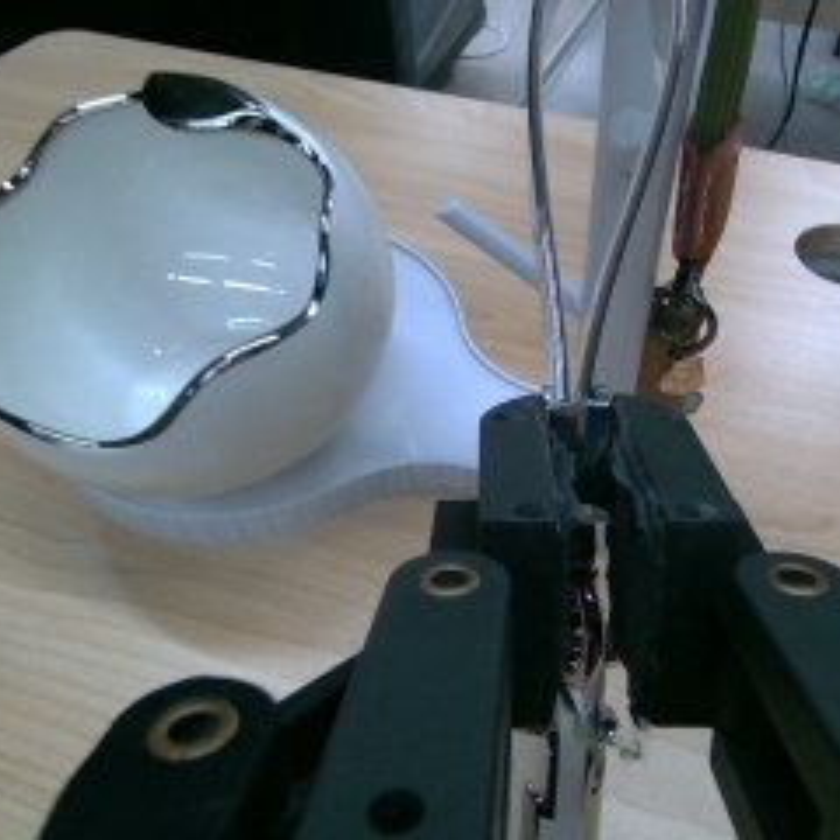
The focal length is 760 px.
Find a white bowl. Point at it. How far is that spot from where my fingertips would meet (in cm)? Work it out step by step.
Where the fingertips would meet: at (576, 463), depth ≈ 11.2 cm
White bowl: at (166, 274), depth ≈ 27.9 cm
Forward = object depth − fingertip depth = 27.9 − 11.2 = 16.7 cm
Right of the fingertips ≈ -13.8 cm
Down from the fingertips ≈ -6.0 cm
Total distance = √(forward² + right² + down²) = √(16.7² + (-13.8)² + (-6.0)²) = 22.5 cm
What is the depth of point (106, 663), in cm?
23.4
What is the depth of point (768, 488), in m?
0.277
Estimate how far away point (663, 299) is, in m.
0.215
